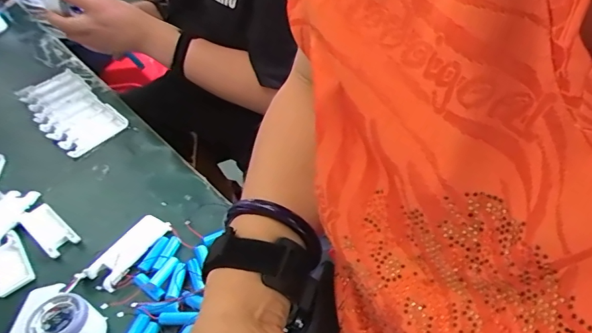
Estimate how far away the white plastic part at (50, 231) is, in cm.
60.1
